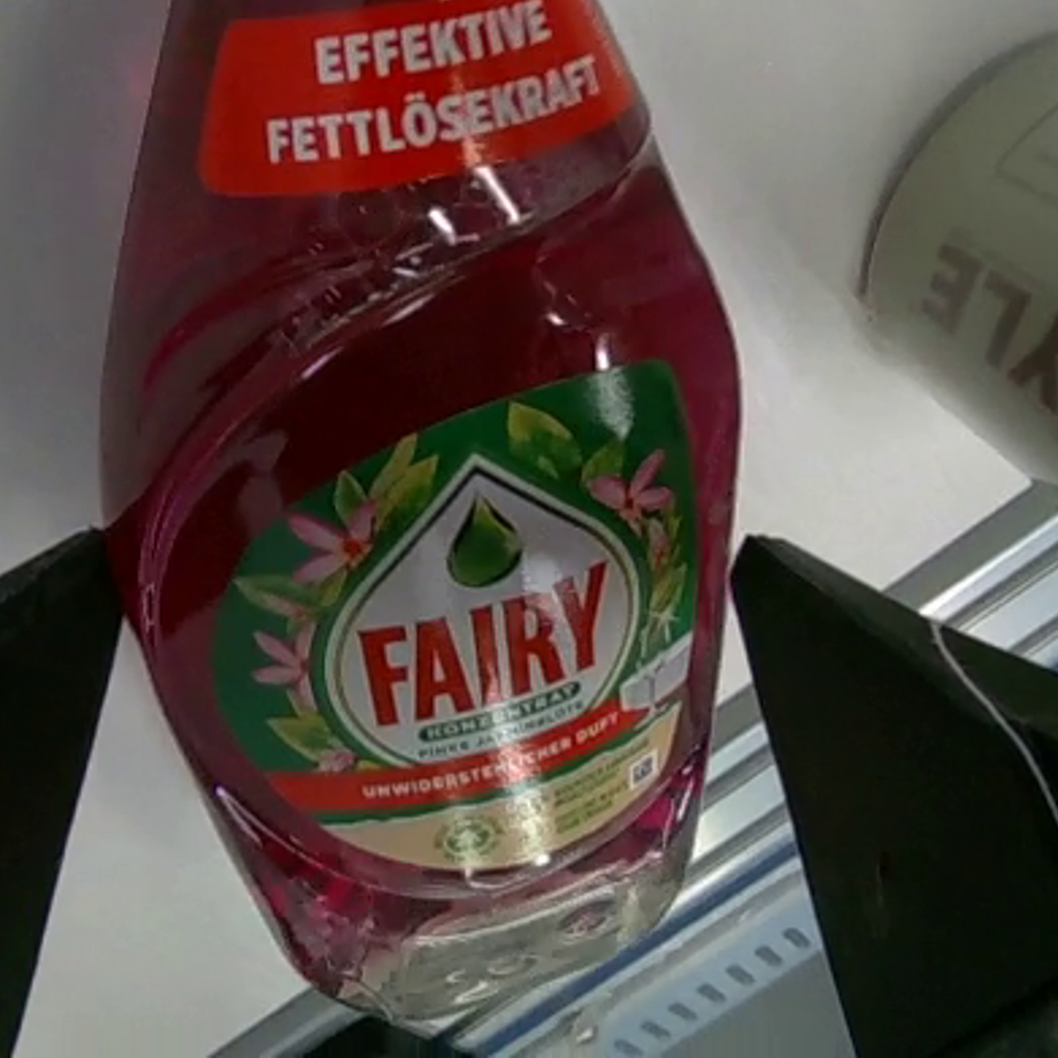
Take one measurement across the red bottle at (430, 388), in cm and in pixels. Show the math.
Real span ≈ 8.5 cm
Edges: (106, 388), (737, 388)
Span in the image = 737 − 106 = 631 px
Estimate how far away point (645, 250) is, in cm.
12.4
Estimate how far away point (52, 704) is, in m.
0.12
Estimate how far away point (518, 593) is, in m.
0.14
